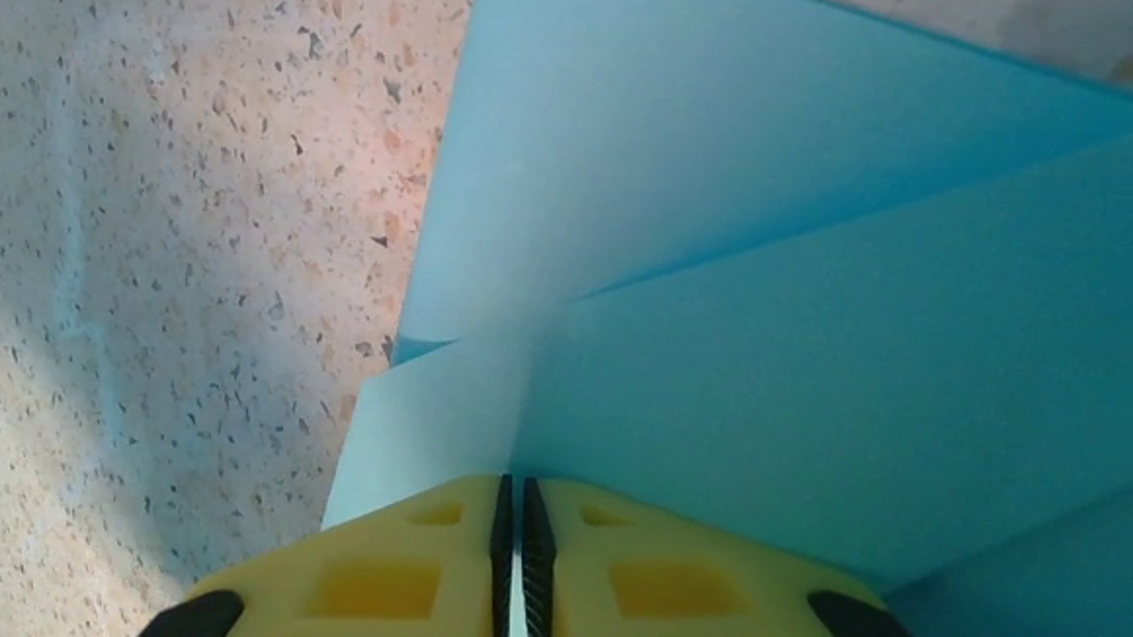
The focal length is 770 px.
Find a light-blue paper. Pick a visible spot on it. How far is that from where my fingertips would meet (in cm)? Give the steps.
Where the fingertips would meet: pixel (522, 512), depth: about 9.3 cm
Light-blue paper: pixel (774, 258), depth: about 7.0 cm
Forward = object depth - fingertip depth = 7.0 - 9.3 = -2.3 cm
Right of the fingertips: about 2.3 cm
Down from the fingertips: about -3.2 cm
Total distance = sqrt(forward^2 + right^2 + down^2) = sqrt((-2.3)^2 + 2.3^2 + (-3.2)^2) = 4.6 cm
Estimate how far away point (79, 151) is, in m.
0.16
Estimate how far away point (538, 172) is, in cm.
8.5
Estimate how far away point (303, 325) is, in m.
0.12
